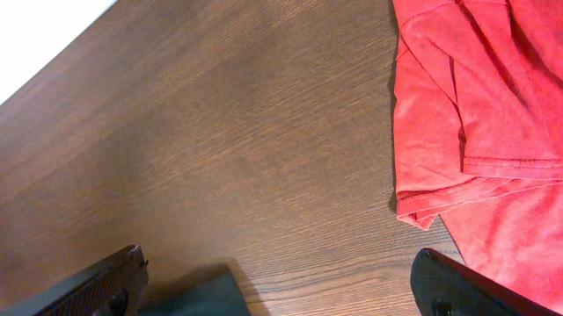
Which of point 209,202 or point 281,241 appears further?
point 209,202

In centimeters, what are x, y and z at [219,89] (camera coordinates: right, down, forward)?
(-6.8, -7.7, 32.7)

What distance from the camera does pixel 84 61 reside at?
40.5 cm

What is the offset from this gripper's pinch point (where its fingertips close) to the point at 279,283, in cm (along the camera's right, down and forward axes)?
(0.1, 10.6, 22.3)

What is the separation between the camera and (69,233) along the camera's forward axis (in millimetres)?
450

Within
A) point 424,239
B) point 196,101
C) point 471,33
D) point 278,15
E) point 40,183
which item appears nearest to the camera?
point 471,33

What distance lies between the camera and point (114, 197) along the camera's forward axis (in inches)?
15.93

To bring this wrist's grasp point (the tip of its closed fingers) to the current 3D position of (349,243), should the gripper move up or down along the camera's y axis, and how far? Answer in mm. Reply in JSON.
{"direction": "down", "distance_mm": 52}

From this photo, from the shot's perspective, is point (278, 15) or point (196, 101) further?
point (196, 101)

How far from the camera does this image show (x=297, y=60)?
0.290 meters

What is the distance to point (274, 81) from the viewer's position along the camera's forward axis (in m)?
0.301

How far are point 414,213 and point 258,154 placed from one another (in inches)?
6.51

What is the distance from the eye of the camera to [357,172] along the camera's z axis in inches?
10.92

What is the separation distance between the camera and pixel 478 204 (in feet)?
0.787

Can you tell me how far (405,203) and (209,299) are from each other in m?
0.264

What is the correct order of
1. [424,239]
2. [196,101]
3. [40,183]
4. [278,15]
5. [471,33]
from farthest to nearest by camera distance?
[40,183] > [196,101] > [278,15] > [424,239] > [471,33]

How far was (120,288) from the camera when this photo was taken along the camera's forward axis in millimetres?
79

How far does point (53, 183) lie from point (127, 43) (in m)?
0.267

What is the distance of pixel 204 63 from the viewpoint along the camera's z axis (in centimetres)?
33.1

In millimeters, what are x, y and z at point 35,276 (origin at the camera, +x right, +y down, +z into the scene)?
(-425, 208, 494)

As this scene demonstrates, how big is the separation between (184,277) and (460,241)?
1.043 feet

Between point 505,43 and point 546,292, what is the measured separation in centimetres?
20.1

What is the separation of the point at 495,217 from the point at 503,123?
3.09 inches

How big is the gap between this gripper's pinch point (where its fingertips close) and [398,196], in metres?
0.198

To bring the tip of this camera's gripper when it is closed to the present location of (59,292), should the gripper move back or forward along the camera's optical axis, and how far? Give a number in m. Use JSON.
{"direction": "back", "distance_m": 0.033}

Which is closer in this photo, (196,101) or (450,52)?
(450,52)

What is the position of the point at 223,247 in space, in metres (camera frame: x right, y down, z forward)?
(-0.066, 0.108, 0.342)
